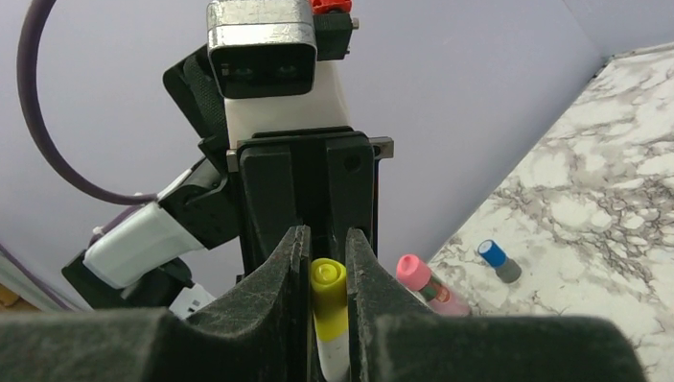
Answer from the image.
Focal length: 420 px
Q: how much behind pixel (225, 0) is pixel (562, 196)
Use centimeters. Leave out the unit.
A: 47.5
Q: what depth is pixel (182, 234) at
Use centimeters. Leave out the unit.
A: 34.2
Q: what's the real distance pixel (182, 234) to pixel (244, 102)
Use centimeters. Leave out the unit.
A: 19.0
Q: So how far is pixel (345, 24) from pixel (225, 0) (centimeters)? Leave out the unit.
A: 4.8
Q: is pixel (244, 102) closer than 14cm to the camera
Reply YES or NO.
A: NO
